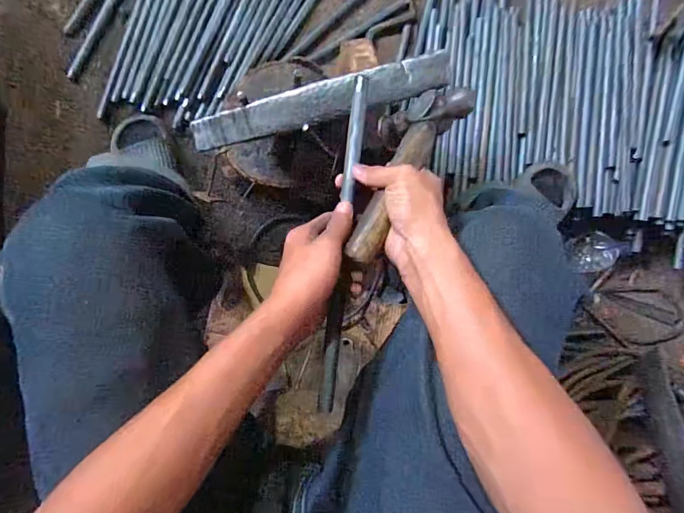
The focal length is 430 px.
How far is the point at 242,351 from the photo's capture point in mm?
332

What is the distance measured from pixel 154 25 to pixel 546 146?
74.6 centimetres

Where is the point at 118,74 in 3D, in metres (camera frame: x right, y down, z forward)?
(-0.405, -0.330, 0.775)

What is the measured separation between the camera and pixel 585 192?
769 millimetres

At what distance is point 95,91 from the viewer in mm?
779

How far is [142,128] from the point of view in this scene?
763mm

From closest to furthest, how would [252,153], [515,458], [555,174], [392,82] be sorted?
[515,458]
[392,82]
[252,153]
[555,174]

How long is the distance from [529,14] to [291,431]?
0.831m

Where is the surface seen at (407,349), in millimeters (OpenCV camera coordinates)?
(68, 97, 445)

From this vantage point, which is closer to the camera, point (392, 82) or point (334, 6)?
point (392, 82)

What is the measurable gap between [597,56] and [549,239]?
0.343 metres

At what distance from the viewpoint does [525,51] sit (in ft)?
2.620

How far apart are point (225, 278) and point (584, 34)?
0.810 metres

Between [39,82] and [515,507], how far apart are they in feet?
3.087

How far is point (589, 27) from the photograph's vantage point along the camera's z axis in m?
0.788

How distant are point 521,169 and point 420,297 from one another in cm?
53.2

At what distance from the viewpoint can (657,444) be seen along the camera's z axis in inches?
26.94

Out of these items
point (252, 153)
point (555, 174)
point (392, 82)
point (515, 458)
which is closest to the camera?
point (515, 458)

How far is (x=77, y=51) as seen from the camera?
0.773 m

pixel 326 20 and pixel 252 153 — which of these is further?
pixel 326 20

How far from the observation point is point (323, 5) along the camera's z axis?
0.820 m

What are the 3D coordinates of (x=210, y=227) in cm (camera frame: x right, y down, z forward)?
(-24.4, -5.4, 79.3)

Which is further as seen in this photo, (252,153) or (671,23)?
(671,23)
